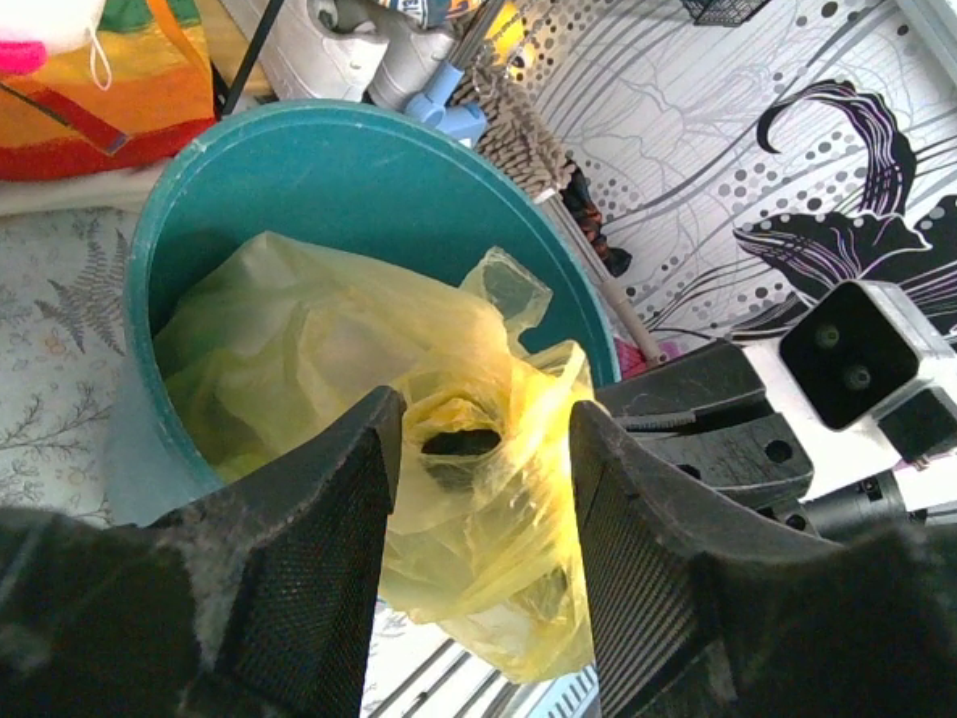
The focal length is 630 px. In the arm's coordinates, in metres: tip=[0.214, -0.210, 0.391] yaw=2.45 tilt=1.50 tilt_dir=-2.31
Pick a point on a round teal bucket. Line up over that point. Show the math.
Round teal bucket: pixel (346, 154)
Where the gripper would land: (138, 615)
Error right in the image ~ -0.008 m, after correcting for the viewing angle (in raw pixels, the point is right of the landing spot)
Error up in the image ~ 0.197 m
Image right, in the arm's axes = (cos(yaw), sin(yaw)) = (cos(2.45), sin(2.45)) = (-0.770, 0.638)
Image up, in the arm's axes = (-sin(yaw), cos(yaw)) = (-0.638, -0.770)
Move = error right * image right + error up * image up = -0.008 * (-0.770, 0.638) + 0.197 * (-0.638, -0.770) = (-0.120, -0.157) m
New position = tip + move = (0.214, -0.210) + (-0.120, -0.157) = (0.094, -0.367) m
Distance to move = sqrt((-0.120)**2 + (-0.157)**2) = 0.198 m
Already lined up (within 0.02 m)? 0.198 >= 0.02, so no
